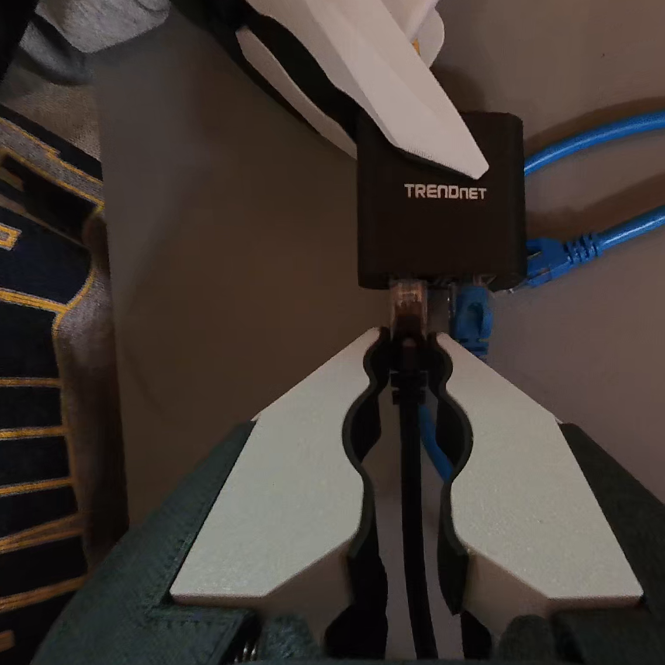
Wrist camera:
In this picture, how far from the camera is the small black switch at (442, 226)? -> 13.8 cm
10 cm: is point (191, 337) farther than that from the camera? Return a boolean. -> true
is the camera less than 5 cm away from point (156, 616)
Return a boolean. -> false
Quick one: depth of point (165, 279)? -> 24.6 cm
